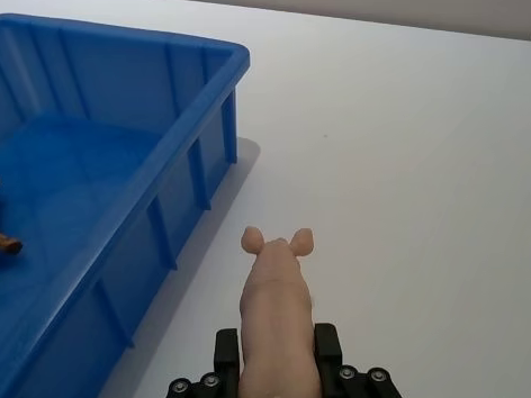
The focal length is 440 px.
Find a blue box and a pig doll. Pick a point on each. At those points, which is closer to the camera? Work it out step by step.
Blue box: at (101, 124), depth ~ 32.2 cm
Pig doll: at (279, 390), depth ~ 14.6 cm
Compare the depths: 14.6 < 32.2
Closer: pig doll
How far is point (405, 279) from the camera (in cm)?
23.6
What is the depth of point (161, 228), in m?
0.207
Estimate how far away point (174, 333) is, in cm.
21.0
